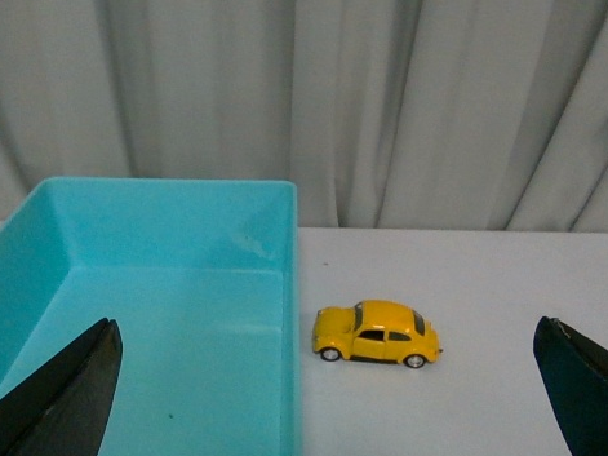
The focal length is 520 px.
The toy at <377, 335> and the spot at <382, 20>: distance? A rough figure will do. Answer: 27 centimeters
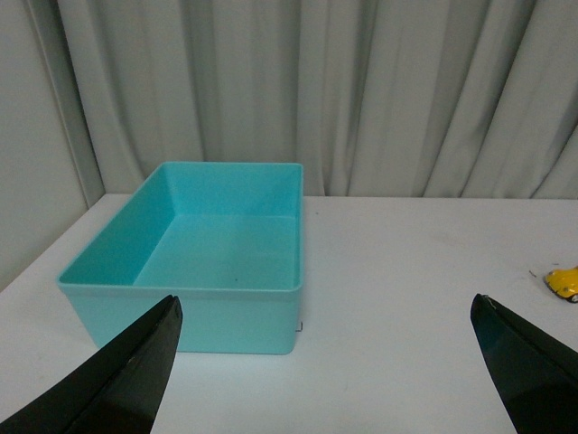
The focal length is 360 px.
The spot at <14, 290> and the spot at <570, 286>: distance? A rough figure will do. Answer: 72 centimeters
